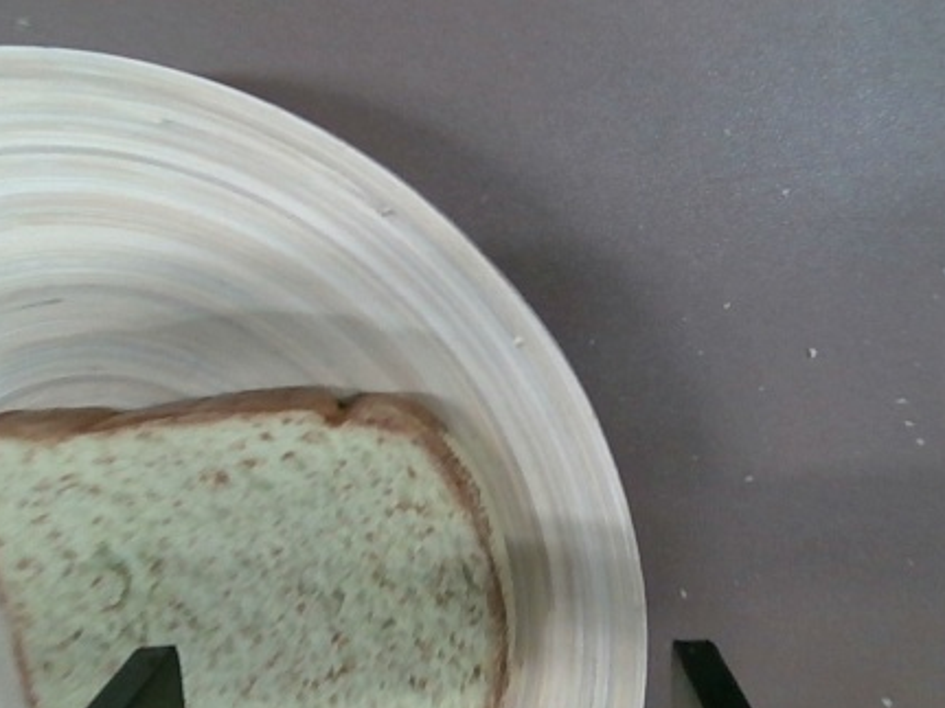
### To get to the bread at pixel x=294, y=535 in this view, which way must the plate at pixel x=18, y=226 slide, left or right?
Right

### Compared with the plate at pixel x=18, y=226, is the bread at pixel x=294, y=535 down or up in the picture?
Down

